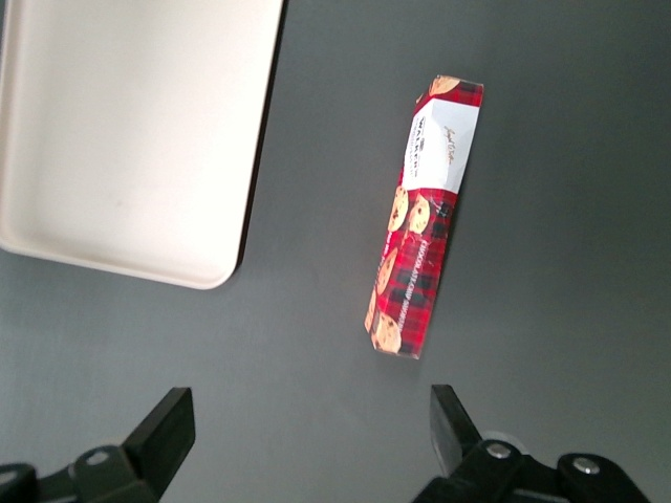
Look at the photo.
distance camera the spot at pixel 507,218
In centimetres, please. 41.7
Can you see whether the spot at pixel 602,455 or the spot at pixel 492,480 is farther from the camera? spot at pixel 602,455
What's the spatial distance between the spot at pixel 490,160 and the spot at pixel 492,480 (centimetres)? 37.4
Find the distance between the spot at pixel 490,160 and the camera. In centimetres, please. 41.3
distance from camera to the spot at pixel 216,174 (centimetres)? 41.9
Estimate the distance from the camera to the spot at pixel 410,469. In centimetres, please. 44.6
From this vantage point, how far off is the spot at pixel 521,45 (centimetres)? 40.1
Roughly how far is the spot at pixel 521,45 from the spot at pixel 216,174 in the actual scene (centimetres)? 33.3
